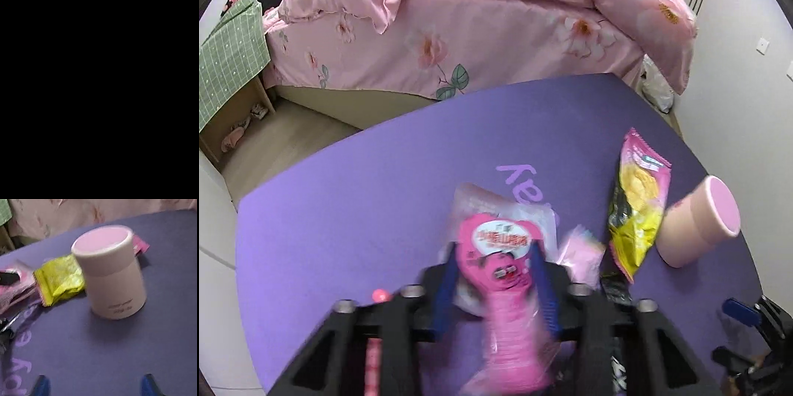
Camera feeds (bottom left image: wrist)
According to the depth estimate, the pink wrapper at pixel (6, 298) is 23.5 cm from the camera.
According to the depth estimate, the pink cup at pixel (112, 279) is 15.5 cm from the camera.
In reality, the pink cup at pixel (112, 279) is 4.6 cm wide.
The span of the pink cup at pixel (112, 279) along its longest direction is 8.0 cm.
